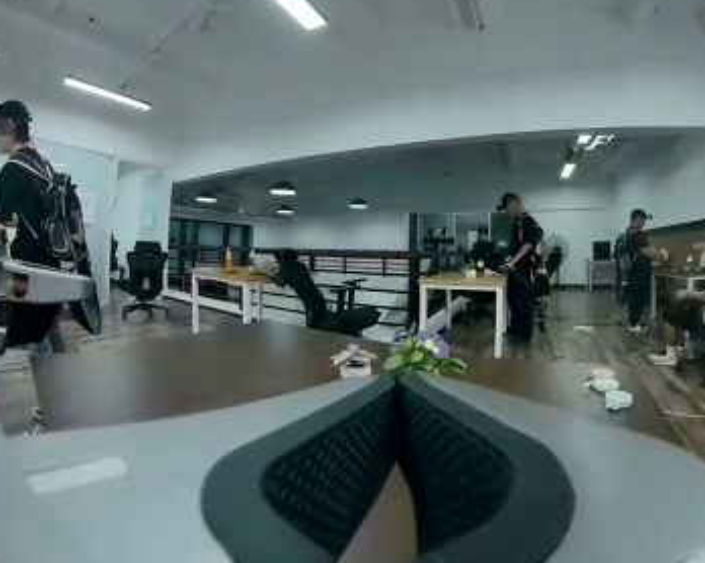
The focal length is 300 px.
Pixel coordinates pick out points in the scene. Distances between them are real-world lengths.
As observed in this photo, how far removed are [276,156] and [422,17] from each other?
240.5cm

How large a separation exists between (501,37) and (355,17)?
1516 millimetres

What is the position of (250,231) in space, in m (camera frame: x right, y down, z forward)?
(-1.908, -0.874, 5.537)

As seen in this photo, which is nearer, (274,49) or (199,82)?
(274,49)

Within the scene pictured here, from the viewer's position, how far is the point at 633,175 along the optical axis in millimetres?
3659

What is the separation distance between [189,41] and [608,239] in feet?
22.936

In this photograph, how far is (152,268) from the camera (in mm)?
3486

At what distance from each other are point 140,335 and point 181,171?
310.5cm

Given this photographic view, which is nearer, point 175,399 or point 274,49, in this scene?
point 175,399

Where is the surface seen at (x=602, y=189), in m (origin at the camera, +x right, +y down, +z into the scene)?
(4.270, -1.441, 3.978)

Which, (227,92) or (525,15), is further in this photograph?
(227,92)

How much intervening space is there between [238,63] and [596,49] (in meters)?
4.259

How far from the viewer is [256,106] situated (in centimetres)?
378.1

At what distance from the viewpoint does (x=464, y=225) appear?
4.936 meters

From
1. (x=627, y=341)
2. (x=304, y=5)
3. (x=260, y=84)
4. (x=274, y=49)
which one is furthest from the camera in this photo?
(x=260, y=84)

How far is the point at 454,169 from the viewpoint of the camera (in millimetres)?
4764

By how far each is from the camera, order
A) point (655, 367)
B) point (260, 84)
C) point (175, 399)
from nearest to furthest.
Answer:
point (175, 399)
point (655, 367)
point (260, 84)

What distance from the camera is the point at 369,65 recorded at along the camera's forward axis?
2.853m

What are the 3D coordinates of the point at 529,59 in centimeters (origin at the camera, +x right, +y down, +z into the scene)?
(161.2, -202.3, 202.9)

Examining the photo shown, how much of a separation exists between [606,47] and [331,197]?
4.916m

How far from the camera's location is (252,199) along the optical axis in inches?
211.01

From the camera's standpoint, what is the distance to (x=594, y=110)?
183.3 cm

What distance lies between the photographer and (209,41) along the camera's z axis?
9.444 ft
